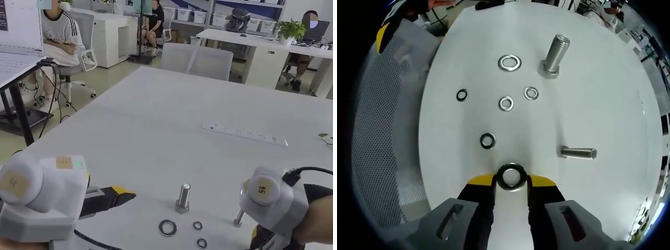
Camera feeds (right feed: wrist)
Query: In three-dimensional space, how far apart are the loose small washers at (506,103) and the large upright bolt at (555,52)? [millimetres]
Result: approximately 94 millimetres
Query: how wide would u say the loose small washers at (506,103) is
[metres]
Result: approximately 0.019 metres
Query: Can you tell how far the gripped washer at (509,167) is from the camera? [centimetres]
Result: approximately 12.4 centimetres
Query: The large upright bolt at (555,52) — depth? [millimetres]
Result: approximately 104 millimetres
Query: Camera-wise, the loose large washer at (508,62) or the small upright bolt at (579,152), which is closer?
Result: the small upright bolt
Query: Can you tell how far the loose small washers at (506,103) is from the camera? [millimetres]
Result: approximately 139 millimetres
